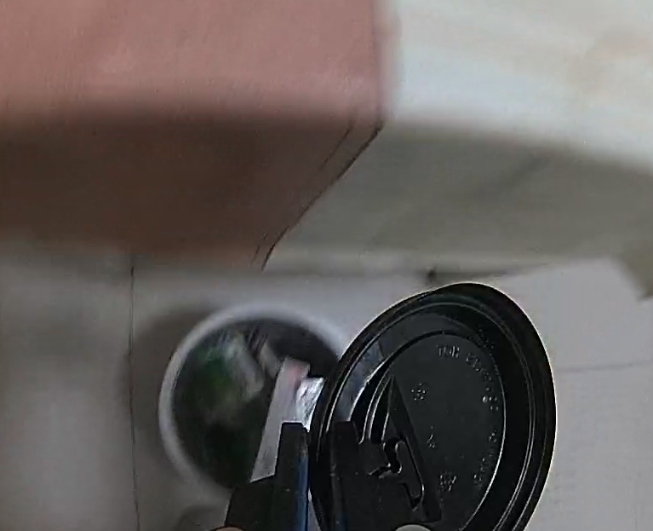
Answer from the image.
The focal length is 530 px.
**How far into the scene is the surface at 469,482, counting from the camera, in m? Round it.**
Measured from the camera, the surface at 469,482 is 0.15 meters away.

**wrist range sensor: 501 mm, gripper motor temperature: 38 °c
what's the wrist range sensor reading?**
it reads 501 mm

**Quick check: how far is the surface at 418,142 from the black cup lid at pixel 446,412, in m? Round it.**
The distance from the surface at 418,142 to the black cup lid at pixel 446,412 is 0.12 meters.

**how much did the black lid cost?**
i can't tell its price from a photo.

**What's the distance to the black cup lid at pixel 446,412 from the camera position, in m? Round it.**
The camera sees the black cup lid at pixel 446,412 at a depth of 0.15 meters.

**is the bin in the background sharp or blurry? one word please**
blurry

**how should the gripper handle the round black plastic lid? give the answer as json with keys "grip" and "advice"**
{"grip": "light pinch on the rim", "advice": "keep the force low so the thin plastic doesn't bend or crack, and move it slowly"}

